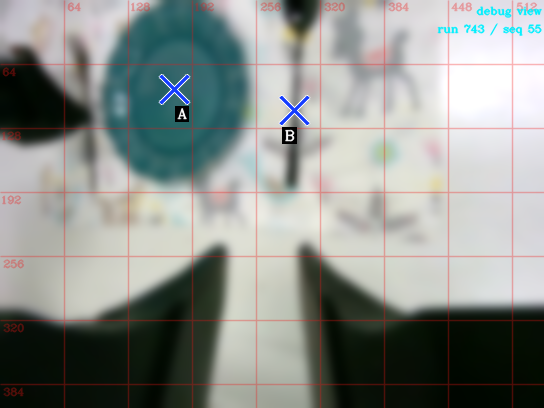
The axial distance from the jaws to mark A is 28.1 cm.
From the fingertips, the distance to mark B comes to 22.9 cm.
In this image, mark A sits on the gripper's left.
